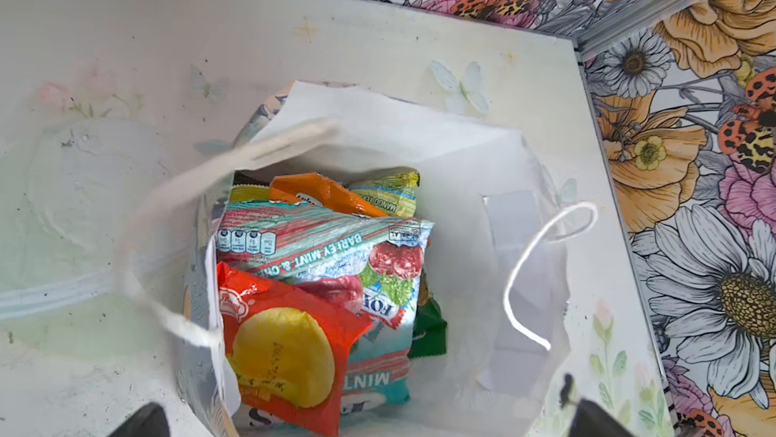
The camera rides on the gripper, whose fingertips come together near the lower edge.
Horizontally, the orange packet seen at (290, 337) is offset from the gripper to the left.
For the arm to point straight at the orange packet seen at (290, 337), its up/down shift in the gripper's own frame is 74 millimeters down.
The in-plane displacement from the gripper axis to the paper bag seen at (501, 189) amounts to 83 millimeters right and 29 millimeters down.
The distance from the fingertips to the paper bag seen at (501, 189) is 202 millimeters.
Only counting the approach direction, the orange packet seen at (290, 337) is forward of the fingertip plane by 104 millimeters.
